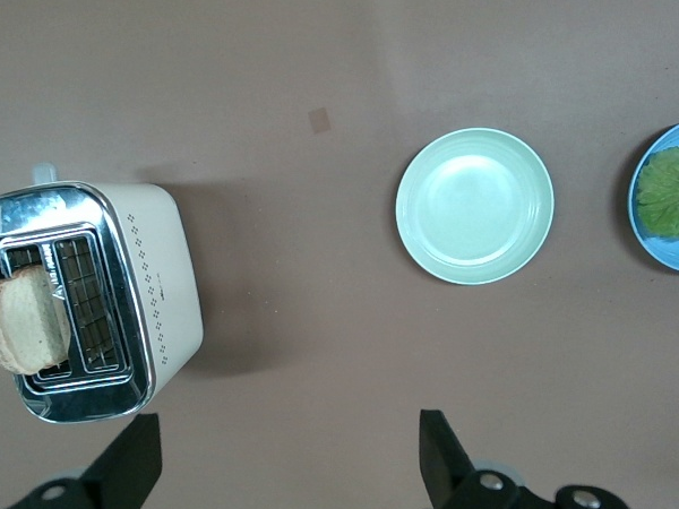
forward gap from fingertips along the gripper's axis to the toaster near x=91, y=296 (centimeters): 28.2
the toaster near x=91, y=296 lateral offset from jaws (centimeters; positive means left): +22.5
